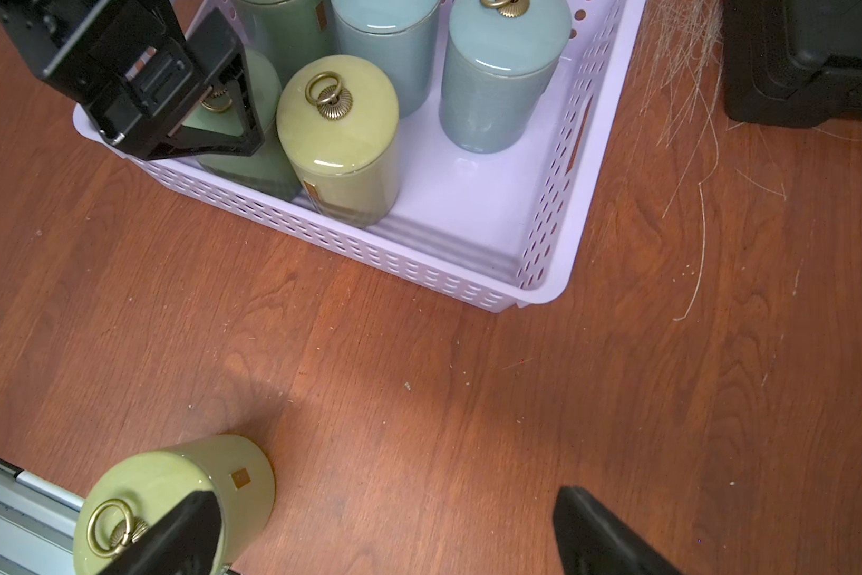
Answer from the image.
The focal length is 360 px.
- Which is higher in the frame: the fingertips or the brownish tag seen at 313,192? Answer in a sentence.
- The brownish tag seen at 313,192 is higher in the frame.
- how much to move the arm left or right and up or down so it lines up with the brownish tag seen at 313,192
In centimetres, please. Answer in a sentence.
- Translate 5.5 centimetres left and 4.6 centimetres up.
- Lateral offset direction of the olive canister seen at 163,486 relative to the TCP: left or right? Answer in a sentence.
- I'm going with left.
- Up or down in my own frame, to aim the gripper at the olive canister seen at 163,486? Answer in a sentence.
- The gripper should go down.
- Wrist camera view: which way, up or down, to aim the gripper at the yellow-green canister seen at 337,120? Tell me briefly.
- Direction: up.
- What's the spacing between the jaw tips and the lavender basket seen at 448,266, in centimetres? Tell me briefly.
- My estimate: 13.9 centimetres.
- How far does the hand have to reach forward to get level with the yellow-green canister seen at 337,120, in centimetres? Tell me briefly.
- Close to 17.6 centimetres.
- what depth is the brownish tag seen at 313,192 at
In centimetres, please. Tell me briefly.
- Looks like 24.7 centimetres.
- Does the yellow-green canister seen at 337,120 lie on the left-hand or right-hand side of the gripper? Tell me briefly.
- My answer: left.
